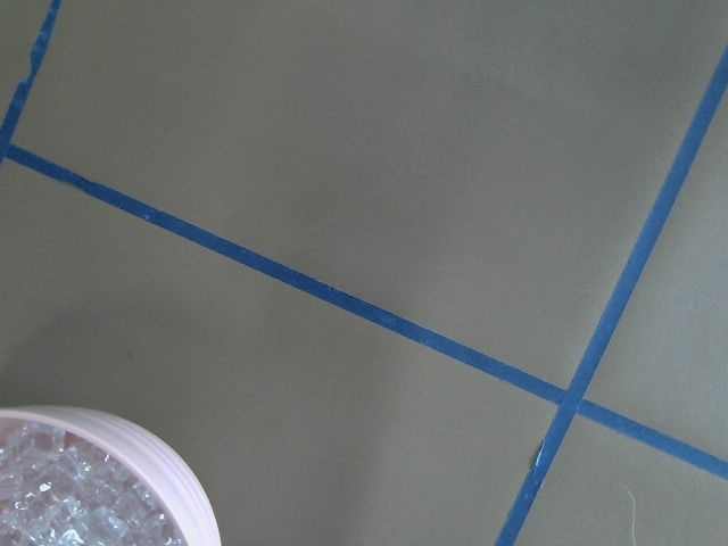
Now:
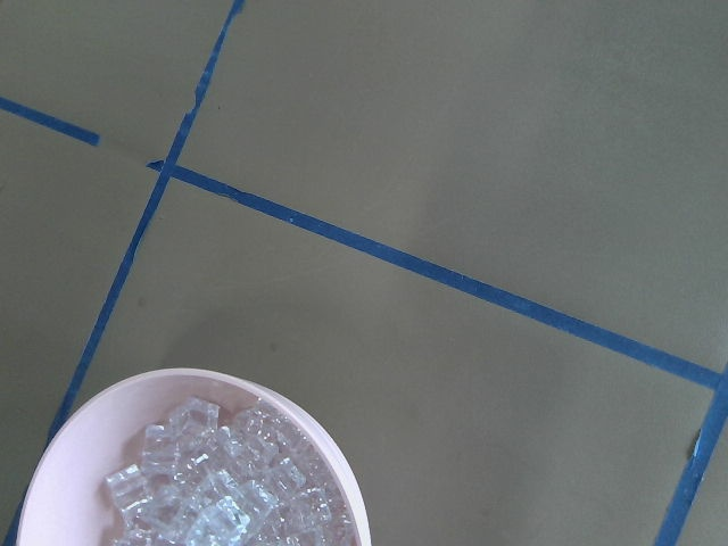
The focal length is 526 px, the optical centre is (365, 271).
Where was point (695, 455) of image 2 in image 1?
[537, 464]
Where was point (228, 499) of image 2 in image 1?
[71, 533]
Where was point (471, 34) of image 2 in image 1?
[348, 21]
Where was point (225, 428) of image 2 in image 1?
[72, 449]
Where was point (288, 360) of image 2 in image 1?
[146, 369]
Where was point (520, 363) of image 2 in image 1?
[383, 377]
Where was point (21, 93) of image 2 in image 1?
out of view
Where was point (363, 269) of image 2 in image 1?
[227, 275]
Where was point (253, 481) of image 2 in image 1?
[102, 507]
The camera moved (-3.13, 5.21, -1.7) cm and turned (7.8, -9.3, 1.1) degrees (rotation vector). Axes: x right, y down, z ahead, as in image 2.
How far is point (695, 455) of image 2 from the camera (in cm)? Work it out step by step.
Match in image 1: (537, 464)
Lens distortion: small
With the camera's turn undone = (537, 464) rotated by (-7.8, 9.3, -1.1) degrees = (658, 564)
Shift in y = 564 - 455 = 109 px
Pixels from centre = 564 - 271 = 293 px
Depth = (focal length * move down - pixels from centre * move ahead) / shift = (526 * 5.21 - 293 * (-1.7)) / 109 = (2740.46 - (-498.1)) / 109 = 3238.56 / 109 = 29.7 cm
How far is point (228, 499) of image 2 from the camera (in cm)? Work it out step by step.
Match in image 1: (71, 533)
Lens distortion: small
With the camera's turn undone = (71, 533) rotated by (-7.8, 9.3, -1.1) degrees = (162, 610)
Shift in y = 610 - 499 = 111 px
Pixels from centre = 610 - 271 = 339 px
Depth = (focal length * move down - pixels from centre * move ahead) / shift = (526 * 5.21 - 339 * (-1.7)) / 111 = (2740.46 - (-576.3)) / 111 = 3316.76 / 111 = 29.9 cm
